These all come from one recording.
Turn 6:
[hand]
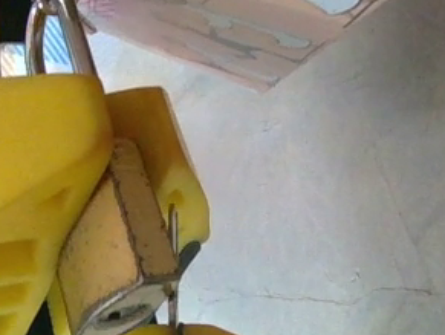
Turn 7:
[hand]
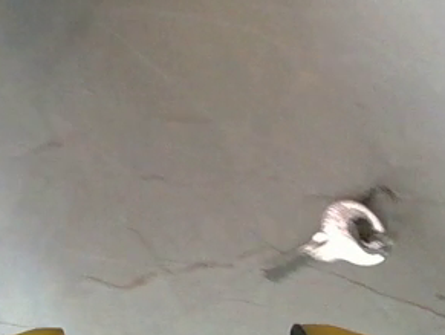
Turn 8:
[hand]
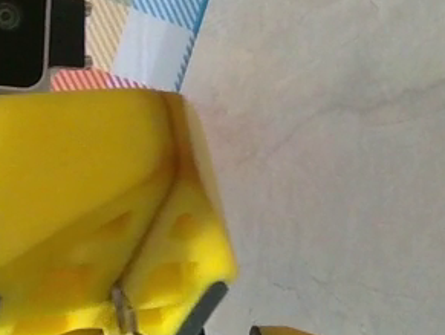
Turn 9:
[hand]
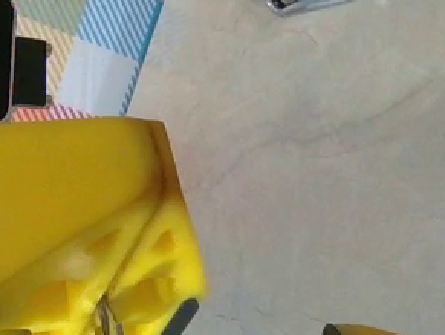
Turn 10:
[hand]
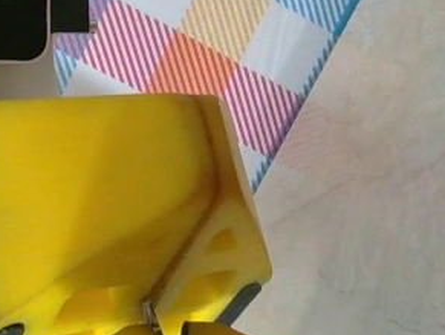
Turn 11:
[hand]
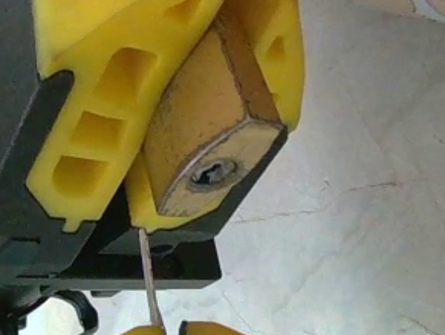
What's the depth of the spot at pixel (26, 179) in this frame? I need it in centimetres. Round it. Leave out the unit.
11

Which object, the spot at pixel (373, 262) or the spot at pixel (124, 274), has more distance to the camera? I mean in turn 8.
spot at pixel (373, 262)

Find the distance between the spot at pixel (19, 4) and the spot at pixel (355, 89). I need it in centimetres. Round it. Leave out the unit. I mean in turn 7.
12

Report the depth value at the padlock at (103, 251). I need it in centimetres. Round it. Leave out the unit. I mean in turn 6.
9

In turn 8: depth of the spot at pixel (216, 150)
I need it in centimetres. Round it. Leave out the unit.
56

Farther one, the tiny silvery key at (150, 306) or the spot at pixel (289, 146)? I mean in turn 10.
spot at pixel (289, 146)

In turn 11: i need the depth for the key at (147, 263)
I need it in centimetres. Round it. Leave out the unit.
14

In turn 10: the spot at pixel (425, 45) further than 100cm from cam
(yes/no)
no

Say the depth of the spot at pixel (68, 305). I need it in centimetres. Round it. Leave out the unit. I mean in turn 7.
20

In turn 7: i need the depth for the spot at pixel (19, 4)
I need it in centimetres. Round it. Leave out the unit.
20

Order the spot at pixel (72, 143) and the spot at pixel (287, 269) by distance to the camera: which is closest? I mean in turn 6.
spot at pixel (72, 143)

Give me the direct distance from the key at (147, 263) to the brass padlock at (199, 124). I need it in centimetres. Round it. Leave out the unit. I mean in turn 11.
5

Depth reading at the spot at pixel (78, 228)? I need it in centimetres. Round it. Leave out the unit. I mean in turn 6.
10

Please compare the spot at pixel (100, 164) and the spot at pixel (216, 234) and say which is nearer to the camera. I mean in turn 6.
spot at pixel (100, 164)

